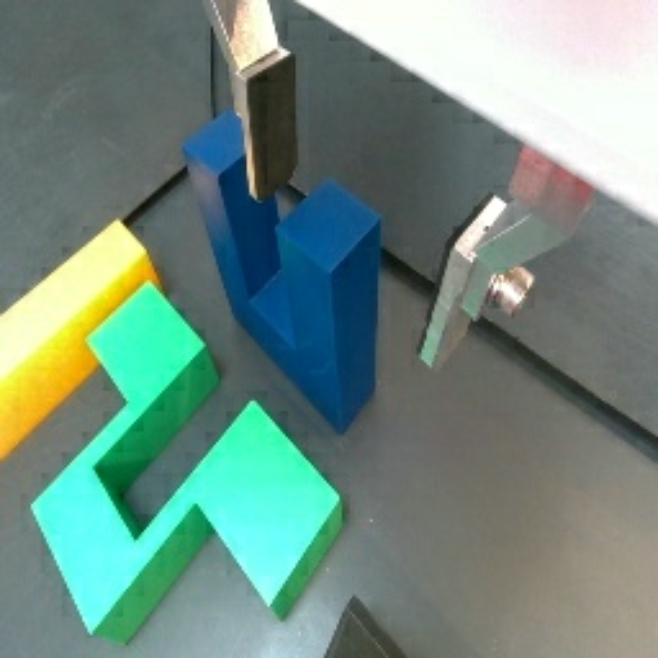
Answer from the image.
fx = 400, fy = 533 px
(1) How far back from the lens is pixel (199, 44) in centimetres?
Solution: ~35.2 centimeters
(2) Quick one: depth of pixel (499, 337) in centimetres?
Solution: ~24.6 centimeters
(3) how far is pixel (199, 44) from pixel (440, 232) in real life
(in centimetres)
Solution: ~25.2 centimeters
(4) What's the camera depth reading for pixel (456, 168) in centimetres?
Solution: ~25.0 centimeters
